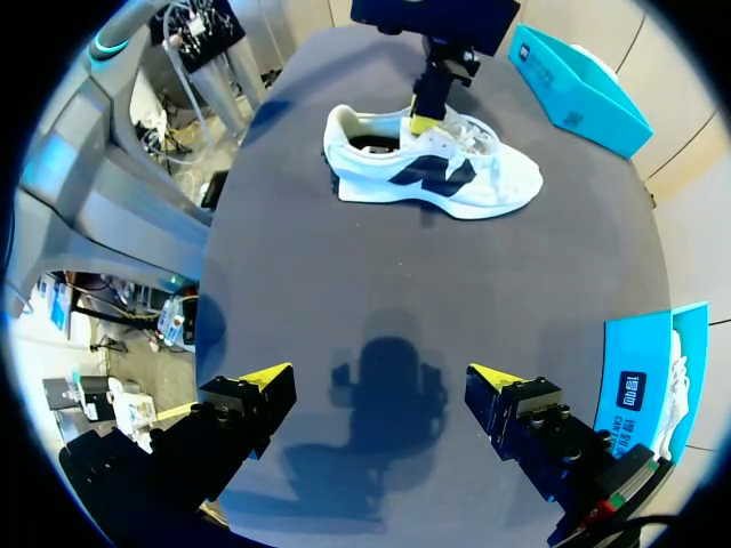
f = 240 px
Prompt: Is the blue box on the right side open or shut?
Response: It's open.

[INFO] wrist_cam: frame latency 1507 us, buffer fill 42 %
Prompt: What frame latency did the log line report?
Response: The log line reported a frame latency of 1507 us.

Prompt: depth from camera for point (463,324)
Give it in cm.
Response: 27.2

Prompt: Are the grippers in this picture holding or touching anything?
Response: The two jaws nearest the camera are empty, while another gripper at the top is touching a white shoe.

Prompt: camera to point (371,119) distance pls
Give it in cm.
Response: 24.0

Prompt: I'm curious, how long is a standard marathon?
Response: A standard marathon is 42.195 kilometres long, or about 26.2 miles.

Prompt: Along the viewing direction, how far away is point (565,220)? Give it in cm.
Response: 29.0

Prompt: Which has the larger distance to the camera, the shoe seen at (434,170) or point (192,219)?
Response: point (192,219)

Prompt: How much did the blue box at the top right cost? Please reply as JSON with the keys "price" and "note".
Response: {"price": null, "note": "The photo doesn't show what the box cost, so I can't tell."}

